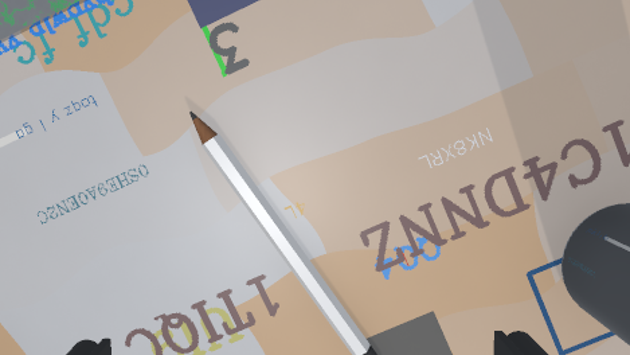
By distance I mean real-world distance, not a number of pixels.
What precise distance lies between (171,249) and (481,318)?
0.473 feet

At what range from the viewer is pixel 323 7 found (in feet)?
0.732

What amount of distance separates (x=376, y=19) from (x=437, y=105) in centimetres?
4.5

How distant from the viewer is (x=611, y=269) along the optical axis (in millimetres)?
198

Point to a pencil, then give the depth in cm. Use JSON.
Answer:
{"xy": [289, 250], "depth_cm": 22.9}

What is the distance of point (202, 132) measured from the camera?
0.223 m

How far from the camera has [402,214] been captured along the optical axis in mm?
236

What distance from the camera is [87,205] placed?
0.235 m

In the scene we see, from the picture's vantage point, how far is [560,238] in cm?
23.7

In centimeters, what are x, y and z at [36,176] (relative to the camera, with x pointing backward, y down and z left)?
(-23.3, 0.0, 12.4)

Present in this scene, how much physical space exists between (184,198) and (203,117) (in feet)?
0.121

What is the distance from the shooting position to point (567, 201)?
235 mm

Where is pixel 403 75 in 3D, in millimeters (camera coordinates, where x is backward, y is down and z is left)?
(-227, -43, -38)

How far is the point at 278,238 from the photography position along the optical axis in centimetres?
22.8
